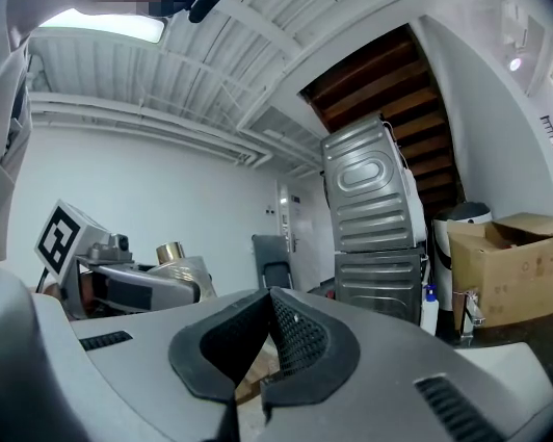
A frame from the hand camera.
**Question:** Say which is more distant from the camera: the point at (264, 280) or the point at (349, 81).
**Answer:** point at (264, 280)

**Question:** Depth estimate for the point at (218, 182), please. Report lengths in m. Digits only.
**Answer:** 2.01

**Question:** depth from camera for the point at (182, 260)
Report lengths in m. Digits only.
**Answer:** 0.13

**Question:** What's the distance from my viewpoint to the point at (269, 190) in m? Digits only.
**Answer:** 2.63

